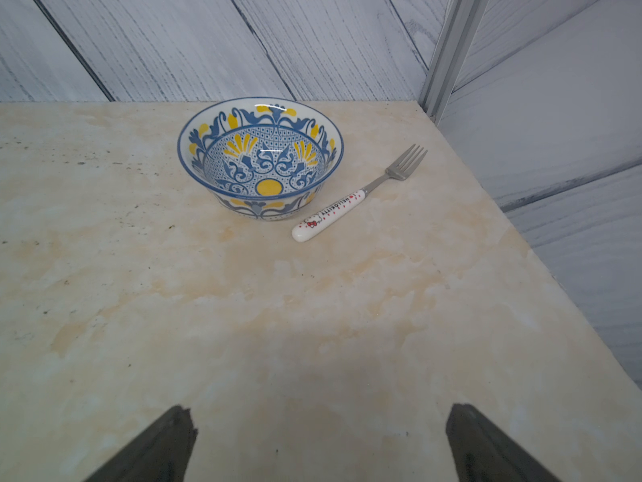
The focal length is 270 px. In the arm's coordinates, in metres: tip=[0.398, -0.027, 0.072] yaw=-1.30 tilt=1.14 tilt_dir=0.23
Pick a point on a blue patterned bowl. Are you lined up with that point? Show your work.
Blue patterned bowl: at (260, 148)
Spot straight below the gripper: (315, 430)
Offset right in the image ≈ -0.056 m
Offset up in the image ≈ 0.198 m
Image right, in the arm's axes = (cos(yaw), sin(yaw)) = (cos(-1.30), sin(-1.30)) = (0.267, -0.964)
Image up, in the arm's axes = (-sin(yaw), cos(yaw)) = (0.964, 0.267)
Move = offset right · image right + offset up · image up = -0.056 · (0.267, -0.964) + 0.198 · (0.964, 0.267) = (0.176, 0.107) m
Goal = tip + move = (0.398, -0.027) + (0.176, 0.107) = (0.574, 0.080) m
Distance to move = √(0.176² + 0.107²) = 0.206 m
Lined up (within 0.02 m)? 0.206 ≥ 0.02, so no
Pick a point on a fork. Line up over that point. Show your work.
Fork: at (401, 168)
Spot straight below the gripper: (315, 430)
Offset right in the image ≈ 0.085 m
Offset up in the image ≈ 0.219 m
Image right, in the arm's axes = (cos(yaw), sin(yaw)) = (cos(-1.30), sin(-1.30)) = (0.267, -0.964)
Image up, in the arm's axes = (-sin(yaw), cos(yaw)) = (0.964, 0.267)
Move = offset right · image right + offset up · image up = 0.085 · (0.267, -0.964) + 0.219 · (0.964, 0.267) = (0.234, -0.023) m
Goal = tip + move = (0.398, -0.027) + (0.234, -0.023) = (0.632, -0.050) m
Distance to move = √(0.234² + (-0.023)²) = 0.235 m
Lined up to begin with (within 0.02 m)? 0.235 ≥ 0.02, so no
